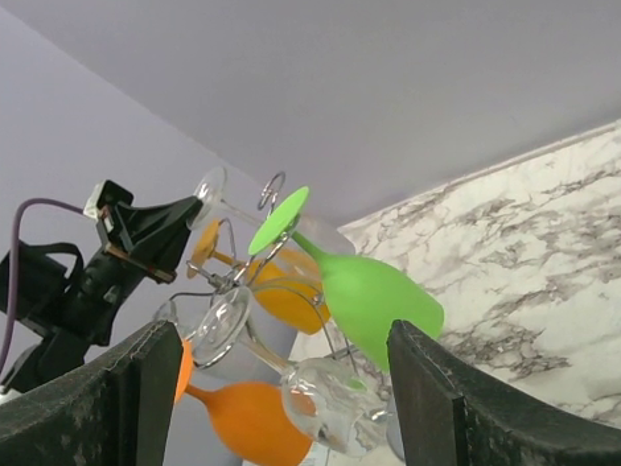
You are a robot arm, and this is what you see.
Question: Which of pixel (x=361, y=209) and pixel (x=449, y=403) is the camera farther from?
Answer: From the camera's viewpoint, the farther of pixel (x=361, y=209) and pixel (x=449, y=403) is pixel (x=361, y=209).

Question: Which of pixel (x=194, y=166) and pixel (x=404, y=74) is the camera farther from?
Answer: From the camera's viewpoint, the farther of pixel (x=194, y=166) and pixel (x=404, y=74) is pixel (x=194, y=166).

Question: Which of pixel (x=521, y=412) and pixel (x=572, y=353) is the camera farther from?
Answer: From the camera's viewpoint, the farther of pixel (x=521, y=412) and pixel (x=572, y=353) is pixel (x=572, y=353).

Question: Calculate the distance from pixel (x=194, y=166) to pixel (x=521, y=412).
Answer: The Euclidean distance from pixel (x=194, y=166) to pixel (x=521, y=412) measures 98.8 cm.

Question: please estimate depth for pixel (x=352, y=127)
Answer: The distance between the lens and pixel (x=352, y=127) is 86.4 cm.

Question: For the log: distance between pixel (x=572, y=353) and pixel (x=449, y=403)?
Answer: distance from pixel (x=572, y=353) to pixel (x=449, y=403) is roughly 53.2 cm

